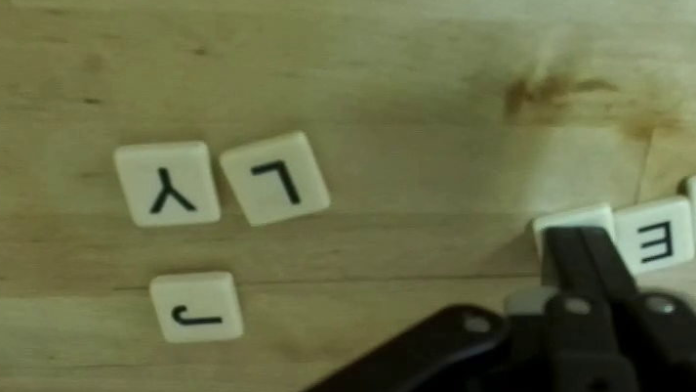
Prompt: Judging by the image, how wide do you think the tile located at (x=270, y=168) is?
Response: roughly 1.9 cm

